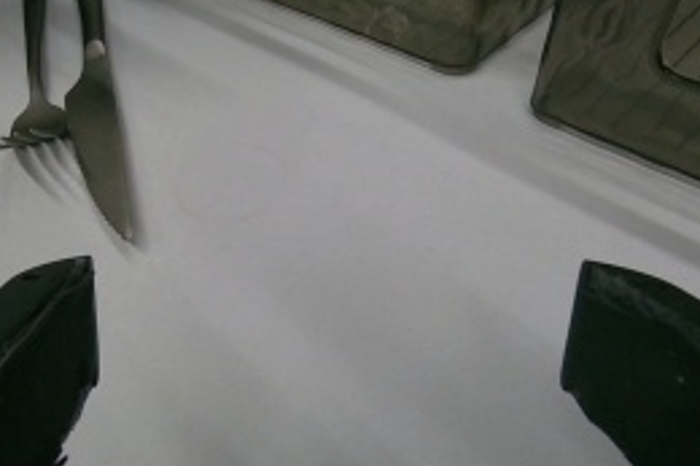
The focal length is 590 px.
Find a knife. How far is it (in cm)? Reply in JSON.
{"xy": [92, 101], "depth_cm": 23.9}
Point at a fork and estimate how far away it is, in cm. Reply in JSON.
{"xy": [39, 125], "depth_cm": 23.3}
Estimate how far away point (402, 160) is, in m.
0.201
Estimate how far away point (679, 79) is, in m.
0.166
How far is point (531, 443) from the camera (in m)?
0.133
